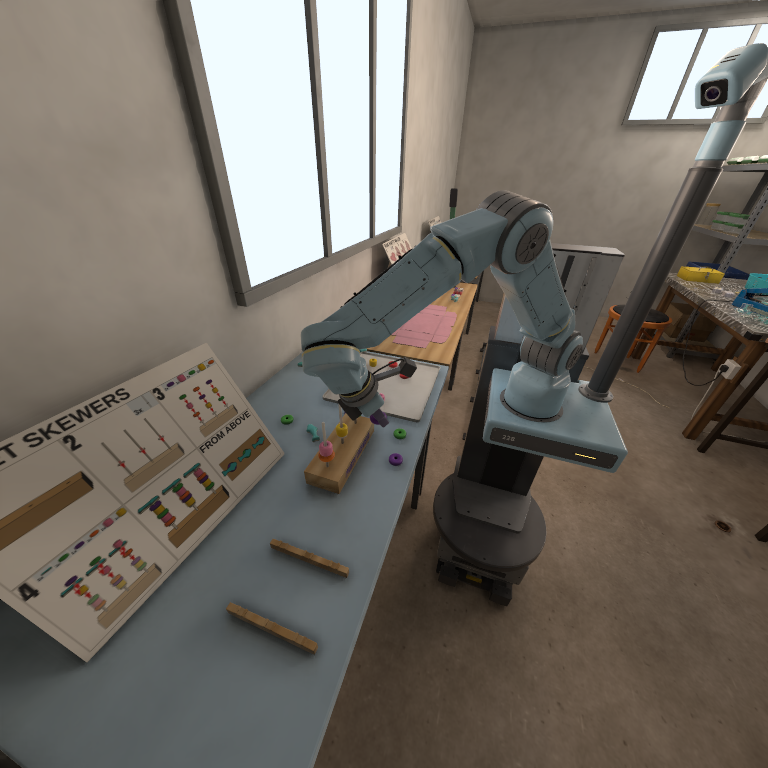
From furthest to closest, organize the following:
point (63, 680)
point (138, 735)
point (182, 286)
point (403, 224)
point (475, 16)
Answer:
1. point (475, 16)
2. point (403, 224)
3. point (182, 286)
4. point (63, 680)
5. point (138, 735)

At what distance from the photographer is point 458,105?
290.8 centimetres

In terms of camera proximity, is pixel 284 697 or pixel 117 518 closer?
pixel 284 697

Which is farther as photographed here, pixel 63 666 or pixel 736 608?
pixel 736 608

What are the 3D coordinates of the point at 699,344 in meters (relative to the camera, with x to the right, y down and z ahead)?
(2.974, -0.372, 2.947)

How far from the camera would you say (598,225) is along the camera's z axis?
3.329 m

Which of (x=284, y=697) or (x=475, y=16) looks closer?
(x=284, y=697)

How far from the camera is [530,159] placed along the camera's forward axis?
3.232 metres

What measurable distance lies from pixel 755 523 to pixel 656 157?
10.578 ft

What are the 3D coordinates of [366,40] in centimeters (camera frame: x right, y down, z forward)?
(-6.4, -126.4, 115.0)

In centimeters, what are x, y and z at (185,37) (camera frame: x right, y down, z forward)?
(-35.0, -61.2, 55.2)

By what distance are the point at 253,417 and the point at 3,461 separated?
1.174 ft

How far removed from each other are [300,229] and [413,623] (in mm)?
1432

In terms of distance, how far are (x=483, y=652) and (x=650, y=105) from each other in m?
4.293

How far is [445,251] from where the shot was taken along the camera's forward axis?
420mm

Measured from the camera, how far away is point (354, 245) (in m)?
1.375

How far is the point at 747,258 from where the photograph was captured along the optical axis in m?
2.768

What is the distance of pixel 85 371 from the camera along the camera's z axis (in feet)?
1.762

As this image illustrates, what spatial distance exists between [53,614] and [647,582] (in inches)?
71.63

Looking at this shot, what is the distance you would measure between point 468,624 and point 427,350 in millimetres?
1024

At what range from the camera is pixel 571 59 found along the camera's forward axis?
9.147ft

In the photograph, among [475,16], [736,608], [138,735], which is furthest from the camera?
[475,16]

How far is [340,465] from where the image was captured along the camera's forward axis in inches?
26.56
